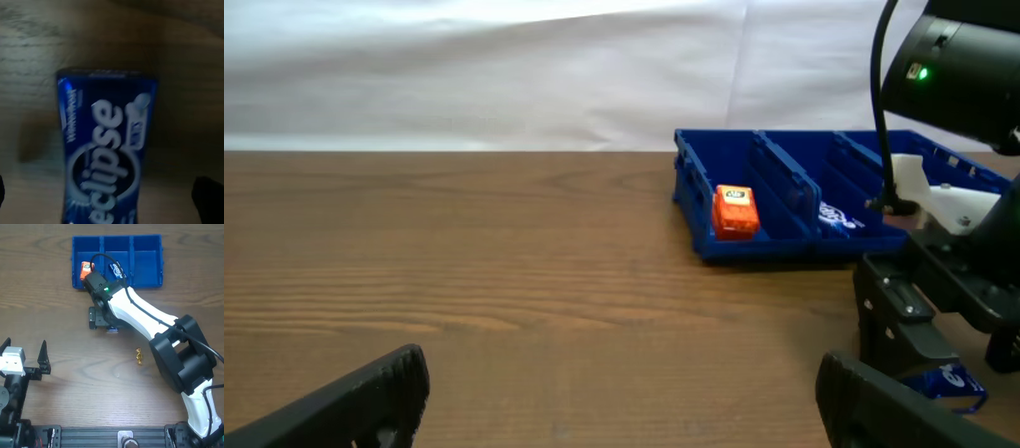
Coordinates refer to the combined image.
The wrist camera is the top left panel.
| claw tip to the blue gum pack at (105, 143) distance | 3.0 cm |
